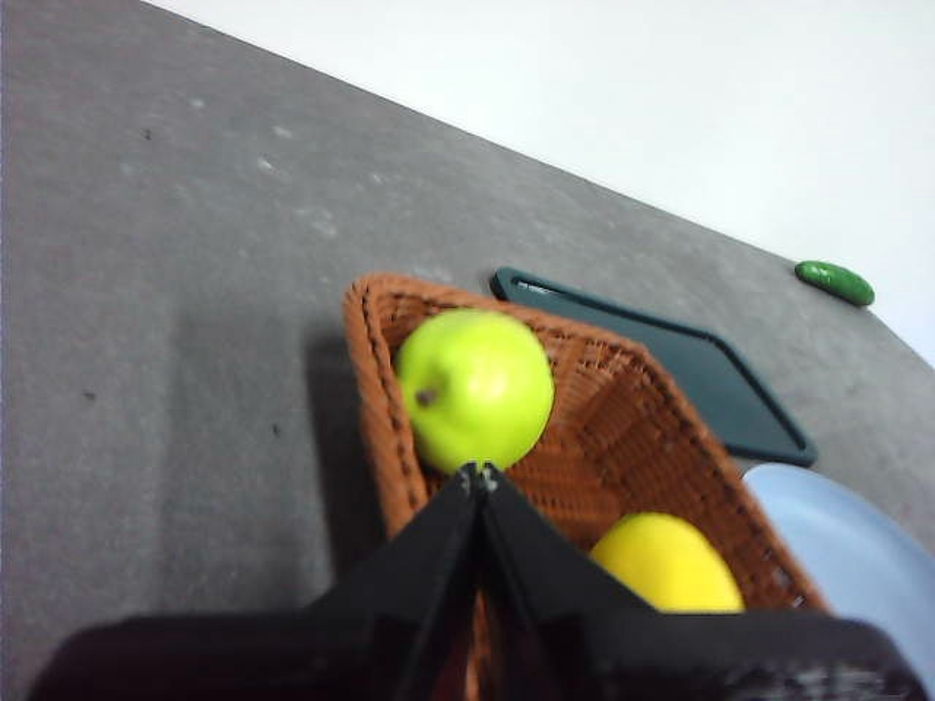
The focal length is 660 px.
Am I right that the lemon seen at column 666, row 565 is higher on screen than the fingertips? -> no
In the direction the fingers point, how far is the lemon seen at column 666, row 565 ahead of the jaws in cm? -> 9.3 centimetres
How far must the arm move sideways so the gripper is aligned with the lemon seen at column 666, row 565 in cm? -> 7.1 centimetres to the right
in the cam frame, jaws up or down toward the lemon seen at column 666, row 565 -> down
